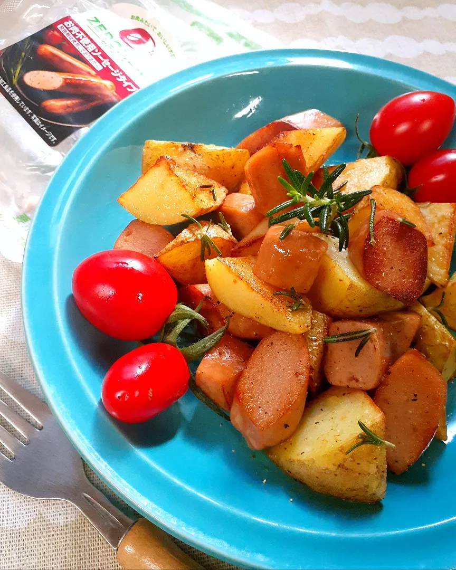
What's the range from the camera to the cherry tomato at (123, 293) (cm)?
Approx. 21.8 cm.
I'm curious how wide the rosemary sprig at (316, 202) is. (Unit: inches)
Approx. 1.0 in.
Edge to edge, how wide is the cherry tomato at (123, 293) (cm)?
Approx. 3.1 cm.
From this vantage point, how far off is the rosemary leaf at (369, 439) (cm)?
Approx. 19.7 cm.
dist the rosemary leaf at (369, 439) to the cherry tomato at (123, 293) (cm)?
Approx. 9.4 cm.
